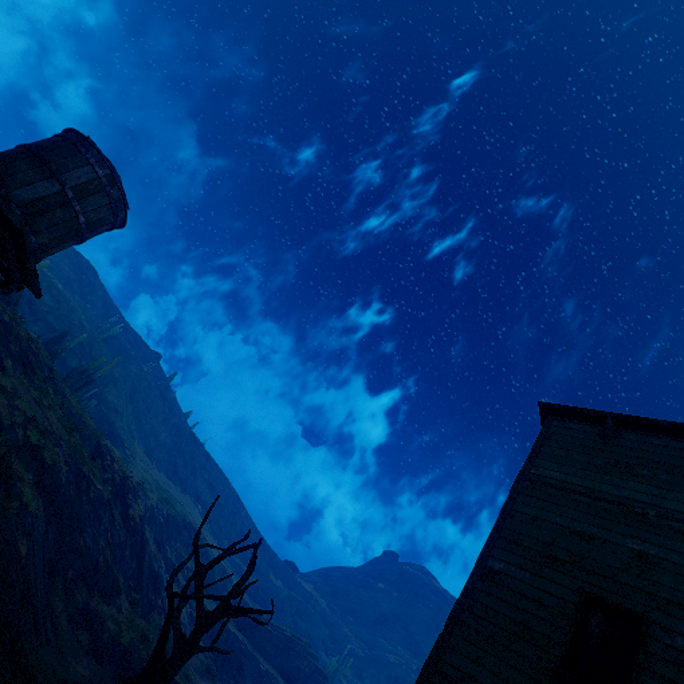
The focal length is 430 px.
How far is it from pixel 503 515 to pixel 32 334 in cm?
3049

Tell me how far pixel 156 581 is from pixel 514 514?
2945 cm

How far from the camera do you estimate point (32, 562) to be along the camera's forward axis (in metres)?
13.5

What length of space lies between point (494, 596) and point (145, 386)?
79705mm

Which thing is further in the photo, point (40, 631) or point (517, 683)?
point (40, 631)

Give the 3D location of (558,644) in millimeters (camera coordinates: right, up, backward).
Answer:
(3143, -4422, -6195)

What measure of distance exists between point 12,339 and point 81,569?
12.6 meters

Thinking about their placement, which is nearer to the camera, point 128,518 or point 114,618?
point 114,618

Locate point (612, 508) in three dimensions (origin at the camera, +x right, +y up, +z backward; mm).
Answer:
(4785, -2991, -7690)

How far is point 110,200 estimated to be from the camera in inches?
432

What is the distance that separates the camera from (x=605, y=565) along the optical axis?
6.93 meters

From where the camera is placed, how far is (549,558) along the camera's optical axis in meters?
7.29

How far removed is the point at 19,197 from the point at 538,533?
12751 millimetres

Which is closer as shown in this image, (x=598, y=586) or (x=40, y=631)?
(x=598, y=586)

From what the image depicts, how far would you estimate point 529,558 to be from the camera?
737cm

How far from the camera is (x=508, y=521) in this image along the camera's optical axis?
318 inches

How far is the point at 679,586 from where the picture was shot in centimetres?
636

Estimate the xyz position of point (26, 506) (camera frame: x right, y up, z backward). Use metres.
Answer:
(-10.91, -5.70, -14.20)

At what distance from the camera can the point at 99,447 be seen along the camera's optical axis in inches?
1139

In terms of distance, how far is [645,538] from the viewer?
710cm

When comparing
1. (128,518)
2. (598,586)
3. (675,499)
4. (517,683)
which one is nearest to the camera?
(517,683)

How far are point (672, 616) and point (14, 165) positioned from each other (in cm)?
1483

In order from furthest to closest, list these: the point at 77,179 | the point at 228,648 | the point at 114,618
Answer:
the point at 228,648 > the point at 114,618 > the point at 77,179
